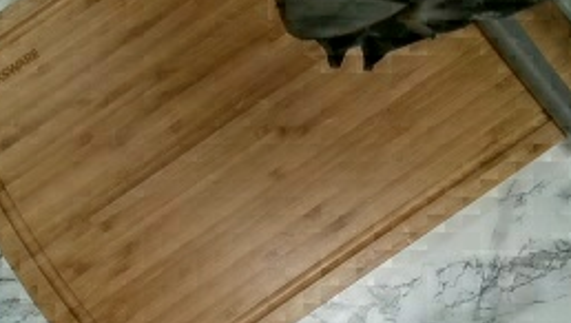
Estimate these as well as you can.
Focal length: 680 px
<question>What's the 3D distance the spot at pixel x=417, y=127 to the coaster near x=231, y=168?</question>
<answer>No coaster in view, so I can't say.</answer>
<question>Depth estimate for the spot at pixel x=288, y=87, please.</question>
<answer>0.468 metres</answer>
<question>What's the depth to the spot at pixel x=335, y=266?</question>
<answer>0.456 metres</answer>
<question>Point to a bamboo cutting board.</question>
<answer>x=198, y=189</answer>
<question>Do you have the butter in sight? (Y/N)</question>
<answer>N</answer>
